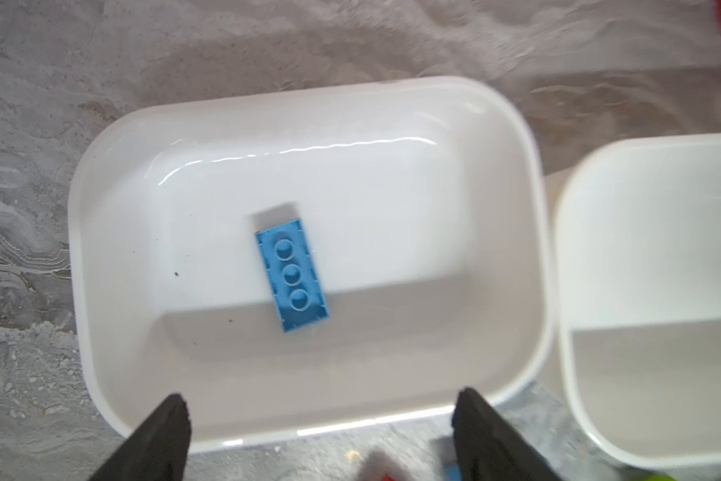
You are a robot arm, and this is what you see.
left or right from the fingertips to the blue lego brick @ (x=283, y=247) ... left
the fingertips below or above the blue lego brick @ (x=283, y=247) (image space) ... below
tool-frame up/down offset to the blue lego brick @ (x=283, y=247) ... 0.04 m down
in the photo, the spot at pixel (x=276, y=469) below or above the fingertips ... below
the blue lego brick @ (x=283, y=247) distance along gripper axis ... 0.13 m
